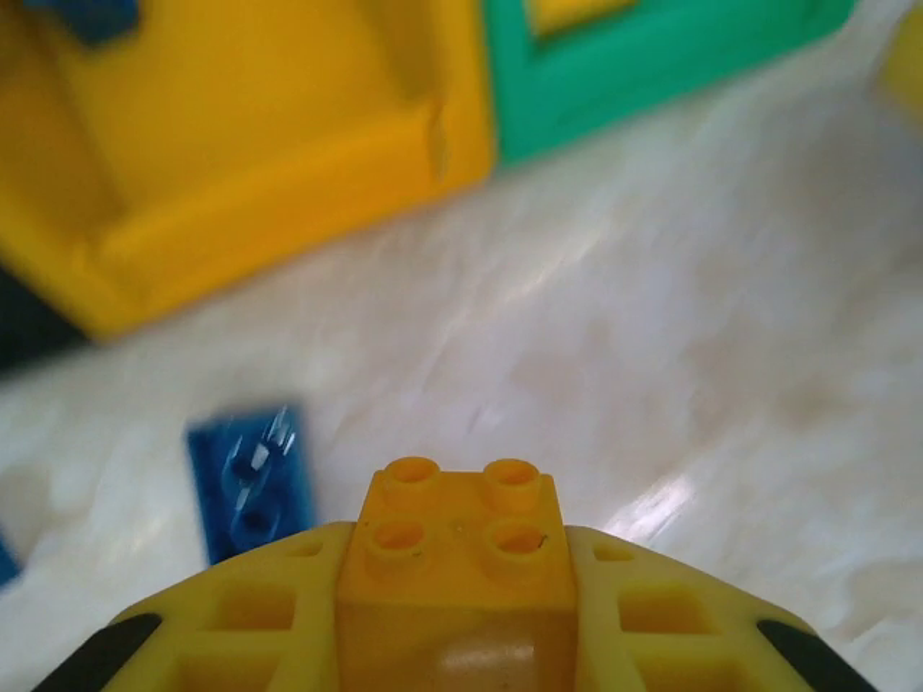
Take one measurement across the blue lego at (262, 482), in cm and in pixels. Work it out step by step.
Real size ≈ 3.2 cm
Edge pixels: (198, 494), (306, 474)
Size in the image = √((306 - 198)² + (494 - 474)²) = 110 px
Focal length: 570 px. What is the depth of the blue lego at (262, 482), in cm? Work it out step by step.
Depth = focal length · real size / size in the image = 570 · 3.2 / 110 = 16.6 cm
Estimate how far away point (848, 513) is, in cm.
21.1
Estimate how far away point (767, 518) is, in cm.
20.8
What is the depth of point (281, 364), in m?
0.190
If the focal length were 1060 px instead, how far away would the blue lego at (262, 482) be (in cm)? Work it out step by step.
Depth = focal length · real size / size in the image = 1060 · 3.2 / 110 = 30.8 cm
